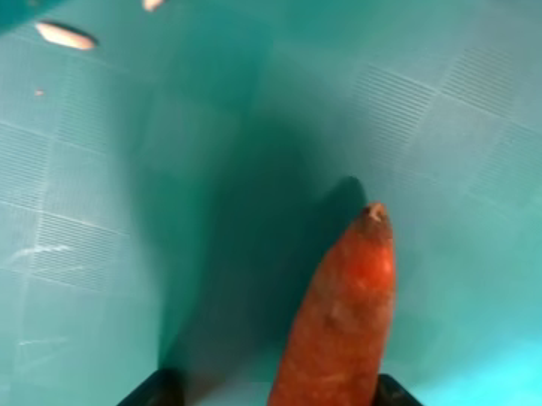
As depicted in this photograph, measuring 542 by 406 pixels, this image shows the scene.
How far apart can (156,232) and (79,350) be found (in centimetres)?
3.0

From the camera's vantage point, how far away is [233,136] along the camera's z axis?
2.85 inches

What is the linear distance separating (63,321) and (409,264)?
0.063 m

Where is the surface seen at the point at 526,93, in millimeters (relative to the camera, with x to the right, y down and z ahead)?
(38, -16, 73)

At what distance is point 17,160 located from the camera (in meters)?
0.071

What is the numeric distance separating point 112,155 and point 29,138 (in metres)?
0.012

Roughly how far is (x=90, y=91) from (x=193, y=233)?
27 mm

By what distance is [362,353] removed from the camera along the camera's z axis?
0.257 feet

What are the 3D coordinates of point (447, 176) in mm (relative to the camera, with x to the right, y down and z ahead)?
(29, -4, 79)

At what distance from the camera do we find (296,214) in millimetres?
80

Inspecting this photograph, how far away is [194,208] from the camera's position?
7.7cm

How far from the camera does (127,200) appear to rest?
76 millimetres

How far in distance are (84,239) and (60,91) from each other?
0.024m

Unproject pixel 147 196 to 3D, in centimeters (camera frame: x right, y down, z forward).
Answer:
(-1.9, -0.1, 7.6)

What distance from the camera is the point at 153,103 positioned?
6.9cm

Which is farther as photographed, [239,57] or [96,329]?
[96,329]

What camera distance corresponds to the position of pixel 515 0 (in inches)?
2.62

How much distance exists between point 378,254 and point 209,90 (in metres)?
0.035

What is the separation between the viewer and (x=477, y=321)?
94 millimetres
